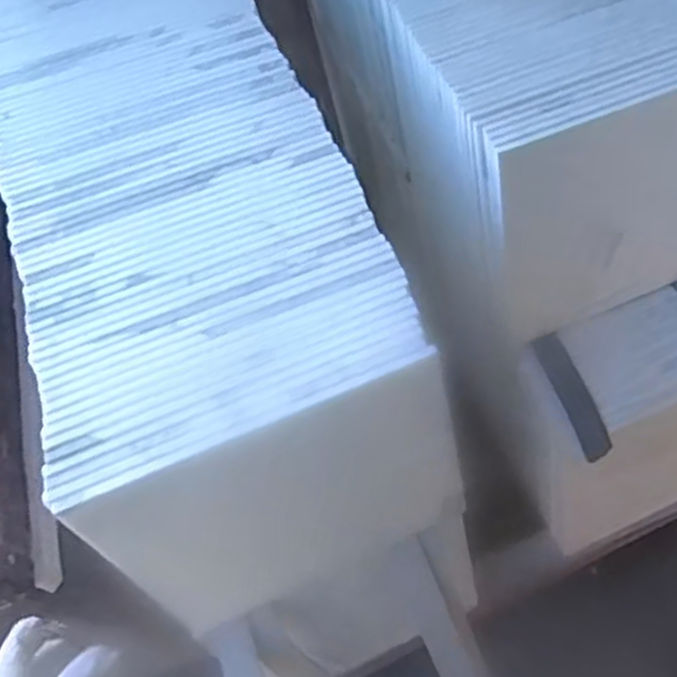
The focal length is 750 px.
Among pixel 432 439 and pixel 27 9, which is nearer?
pixel 432 439

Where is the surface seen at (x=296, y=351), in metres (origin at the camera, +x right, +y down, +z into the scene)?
(-0.033, 0.010, 0.619)

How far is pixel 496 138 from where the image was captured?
27.55 inches

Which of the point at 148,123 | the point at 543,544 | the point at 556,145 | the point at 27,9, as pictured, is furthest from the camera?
the point at 543,544

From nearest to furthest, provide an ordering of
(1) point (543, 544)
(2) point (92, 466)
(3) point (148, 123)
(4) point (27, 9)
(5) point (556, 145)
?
(2) point (92, 466) < (5) point (556, 145) < (3) point (148, 123) < (4) point (27, 9) < (1) point (543, 544)

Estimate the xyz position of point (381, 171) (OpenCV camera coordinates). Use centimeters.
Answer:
(7.3, -28.0, 124.0)

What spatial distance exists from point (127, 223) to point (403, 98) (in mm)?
411

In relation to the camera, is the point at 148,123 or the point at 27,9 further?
the point at 27,9

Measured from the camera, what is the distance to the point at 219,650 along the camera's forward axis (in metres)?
0.821

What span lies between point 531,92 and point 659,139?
0.145 m

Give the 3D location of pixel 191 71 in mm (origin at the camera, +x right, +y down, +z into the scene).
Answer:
(-150, -277, 785)

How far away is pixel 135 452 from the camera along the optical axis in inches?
23.60

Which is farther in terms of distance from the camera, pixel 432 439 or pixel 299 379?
pixel 432 439

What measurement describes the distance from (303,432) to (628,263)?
0.426 metres

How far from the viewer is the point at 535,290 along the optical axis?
83.5 cm

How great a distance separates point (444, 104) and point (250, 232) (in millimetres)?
254

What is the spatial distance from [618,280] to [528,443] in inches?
9.51

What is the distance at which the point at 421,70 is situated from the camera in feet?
2.638

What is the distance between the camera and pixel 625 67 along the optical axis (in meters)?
0.709

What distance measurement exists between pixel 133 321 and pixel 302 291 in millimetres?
142

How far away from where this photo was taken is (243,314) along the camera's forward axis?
0.642 meters

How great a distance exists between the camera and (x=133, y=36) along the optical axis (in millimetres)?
825

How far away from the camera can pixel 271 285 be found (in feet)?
2.127
